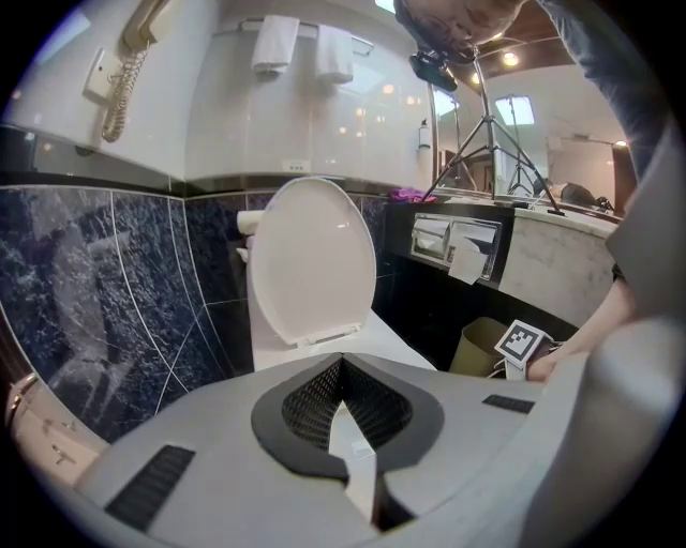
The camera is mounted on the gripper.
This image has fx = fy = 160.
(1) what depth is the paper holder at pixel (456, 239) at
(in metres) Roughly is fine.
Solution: 0.44 metres.
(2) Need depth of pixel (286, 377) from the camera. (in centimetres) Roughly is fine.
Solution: Close to 7 centimetres.
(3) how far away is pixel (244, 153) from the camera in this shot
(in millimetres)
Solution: Around 439 millimetres.
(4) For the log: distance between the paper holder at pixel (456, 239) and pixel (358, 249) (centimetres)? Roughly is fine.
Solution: ~32 centimetres
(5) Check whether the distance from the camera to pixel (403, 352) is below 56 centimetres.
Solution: yes
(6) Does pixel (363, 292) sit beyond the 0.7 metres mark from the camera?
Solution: no
